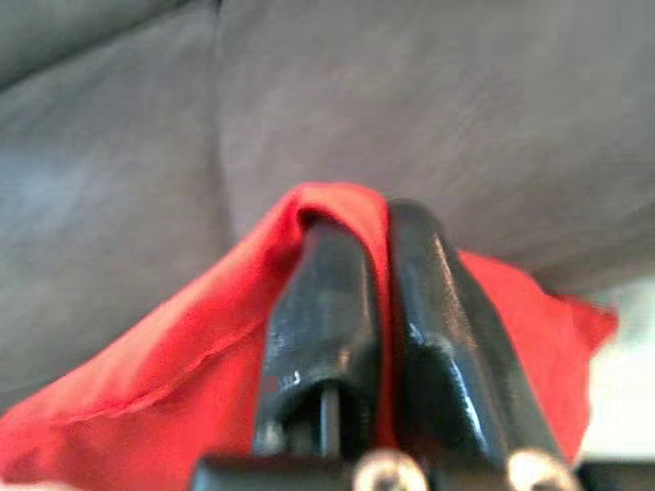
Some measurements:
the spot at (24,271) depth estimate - 44.2 centimetres.
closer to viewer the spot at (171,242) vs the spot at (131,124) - The spot at (171,242).
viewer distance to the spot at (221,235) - 38.8 centimetres.
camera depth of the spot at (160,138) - 46.5 centimetres.
